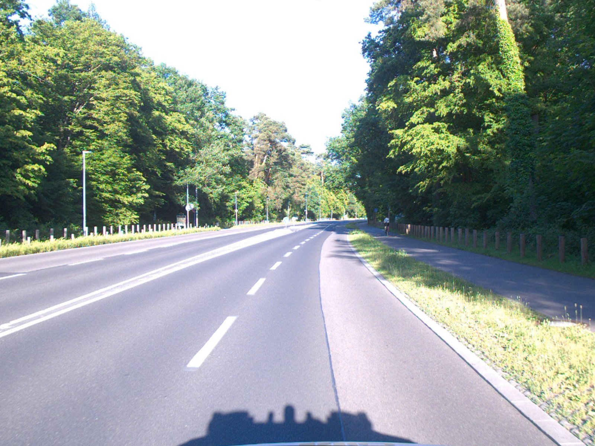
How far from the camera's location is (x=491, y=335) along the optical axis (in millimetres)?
7788

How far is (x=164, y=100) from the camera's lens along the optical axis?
61.9 meters

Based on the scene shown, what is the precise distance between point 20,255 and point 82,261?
3.47 meters

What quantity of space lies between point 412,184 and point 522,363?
40018mm

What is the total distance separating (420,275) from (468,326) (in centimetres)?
697

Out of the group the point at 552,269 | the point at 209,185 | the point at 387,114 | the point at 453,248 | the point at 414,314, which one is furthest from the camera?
the point at 209,185

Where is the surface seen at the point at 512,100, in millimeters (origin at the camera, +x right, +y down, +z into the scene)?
(10160, -5514, 28098)

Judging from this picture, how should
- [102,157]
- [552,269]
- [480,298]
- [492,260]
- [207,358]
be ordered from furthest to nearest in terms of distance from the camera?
[102,157] → [492,260] → [552,269] → [480,298] → [207,358]

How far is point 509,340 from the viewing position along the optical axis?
7.33 meters

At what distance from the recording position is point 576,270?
15623 mm

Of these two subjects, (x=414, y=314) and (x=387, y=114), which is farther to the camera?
(x=387, y=114)

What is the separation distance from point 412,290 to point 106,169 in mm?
44082

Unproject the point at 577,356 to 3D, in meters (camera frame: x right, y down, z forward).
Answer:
(2.96, 1.34, 6.26)

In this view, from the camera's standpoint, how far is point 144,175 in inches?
2485

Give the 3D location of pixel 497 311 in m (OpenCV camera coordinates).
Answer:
(3.15, 1.33, 9.40)

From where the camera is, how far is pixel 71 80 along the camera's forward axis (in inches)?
1891

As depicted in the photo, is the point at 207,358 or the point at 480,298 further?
the point at 480,298

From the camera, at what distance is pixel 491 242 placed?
27212 mm

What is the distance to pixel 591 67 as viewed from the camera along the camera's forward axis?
50.1ft

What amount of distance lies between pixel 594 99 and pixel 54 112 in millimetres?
42938

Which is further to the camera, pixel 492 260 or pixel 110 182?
pixel 110 182

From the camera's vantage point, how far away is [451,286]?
12476 mm

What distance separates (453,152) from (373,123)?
64.4 ft
